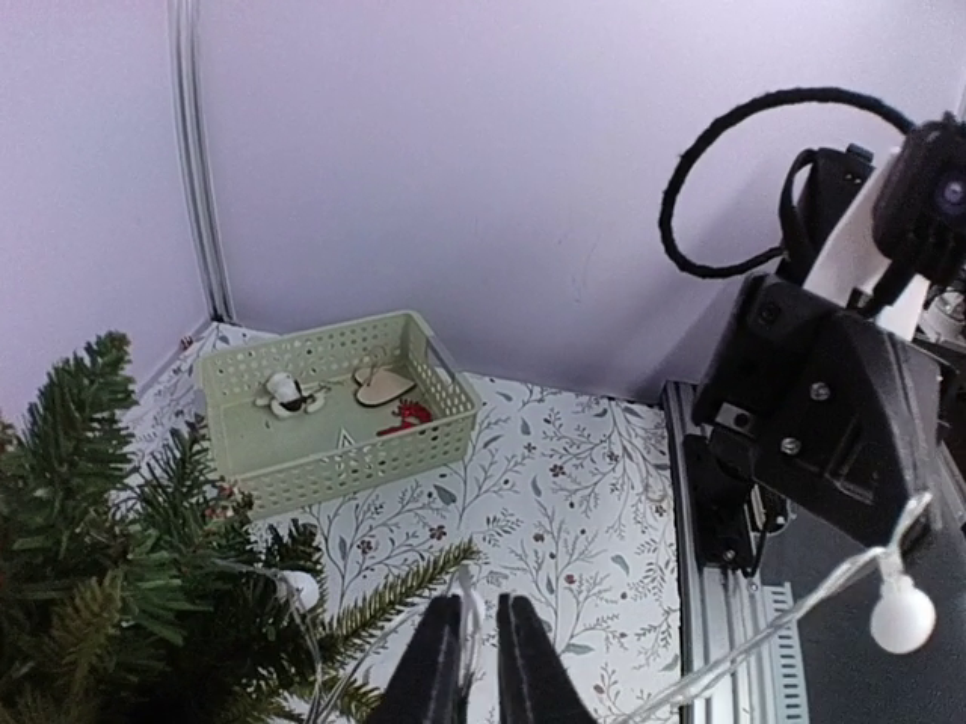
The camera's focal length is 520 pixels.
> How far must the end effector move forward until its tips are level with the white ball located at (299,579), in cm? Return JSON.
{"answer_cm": 5}
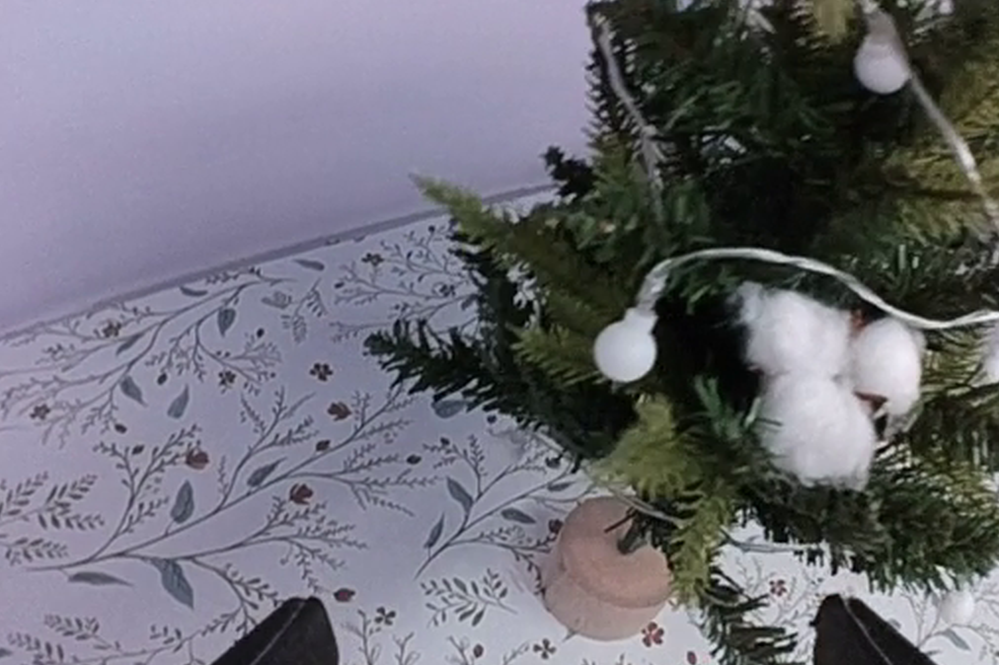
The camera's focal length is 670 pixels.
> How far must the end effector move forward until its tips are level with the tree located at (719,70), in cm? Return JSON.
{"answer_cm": 12}
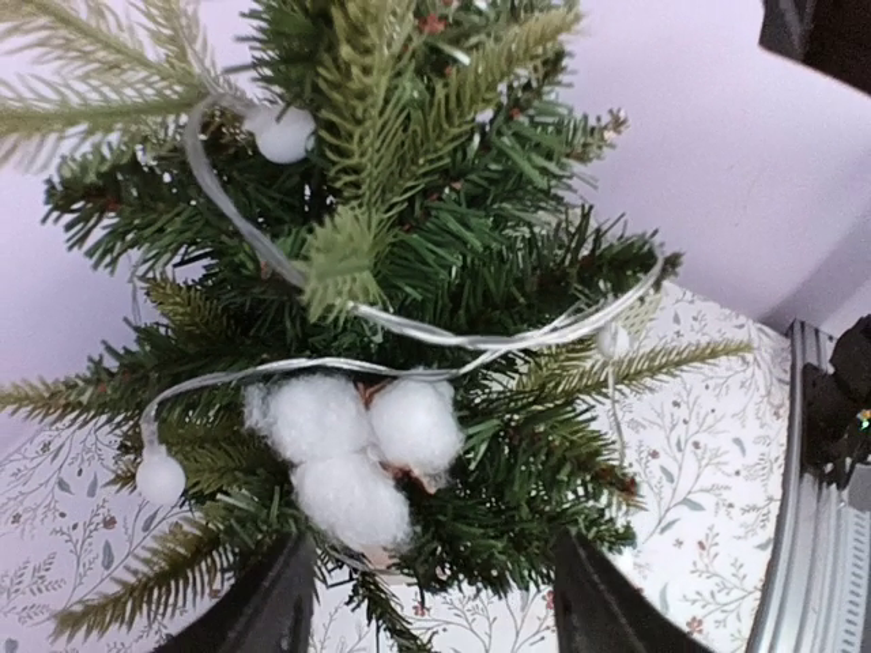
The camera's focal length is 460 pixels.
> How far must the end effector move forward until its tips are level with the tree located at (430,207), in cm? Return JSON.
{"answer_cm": 8}
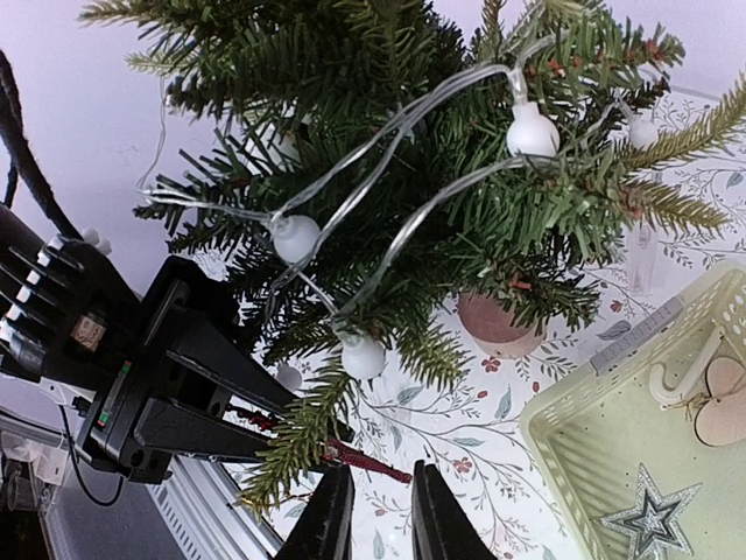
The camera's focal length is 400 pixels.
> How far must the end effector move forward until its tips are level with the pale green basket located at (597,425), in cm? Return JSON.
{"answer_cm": 14}
